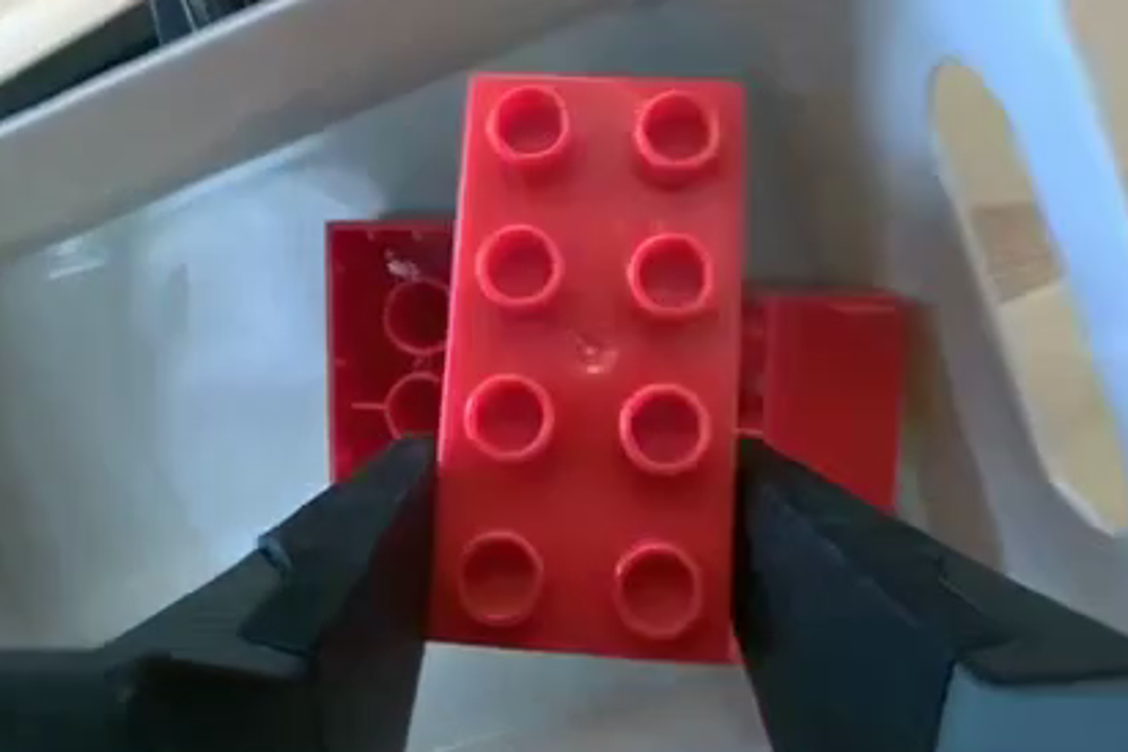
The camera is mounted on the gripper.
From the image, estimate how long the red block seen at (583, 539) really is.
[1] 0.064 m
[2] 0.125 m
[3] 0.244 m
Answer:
1
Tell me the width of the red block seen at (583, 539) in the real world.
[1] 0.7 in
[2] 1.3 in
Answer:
2
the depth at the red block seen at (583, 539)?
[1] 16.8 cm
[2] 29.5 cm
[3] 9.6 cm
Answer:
3
